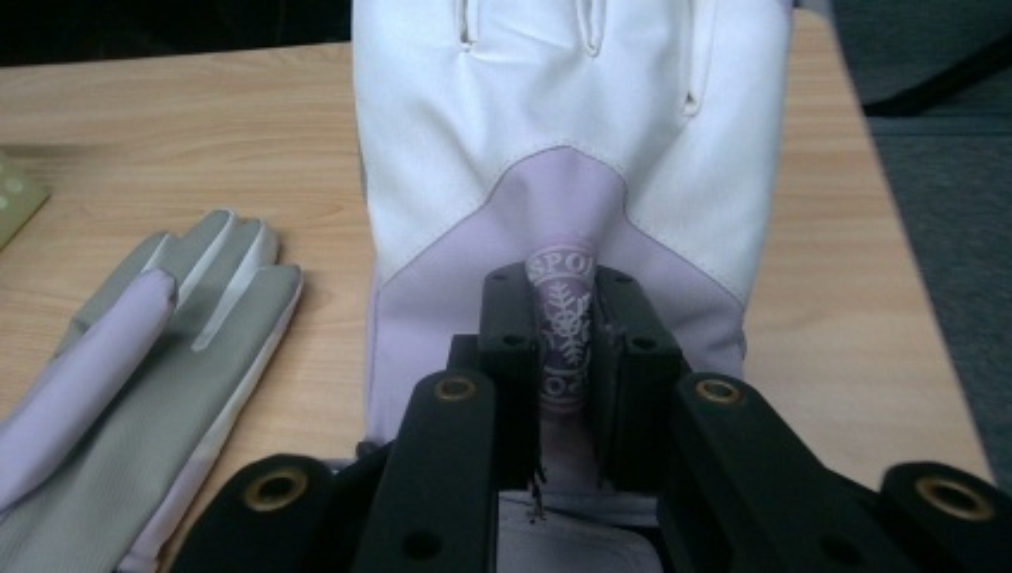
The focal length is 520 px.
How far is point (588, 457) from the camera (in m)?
0.10
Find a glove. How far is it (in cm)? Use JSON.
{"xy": [113, 433], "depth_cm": 21.0}
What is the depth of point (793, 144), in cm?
28.2
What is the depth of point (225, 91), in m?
0.41
